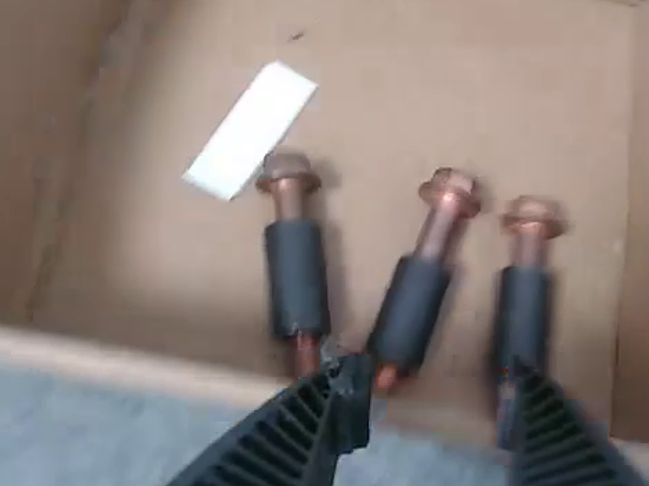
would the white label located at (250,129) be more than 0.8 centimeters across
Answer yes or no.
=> yes
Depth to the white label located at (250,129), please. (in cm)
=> 21.2 centimeters
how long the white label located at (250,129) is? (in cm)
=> 5.3 centimeters
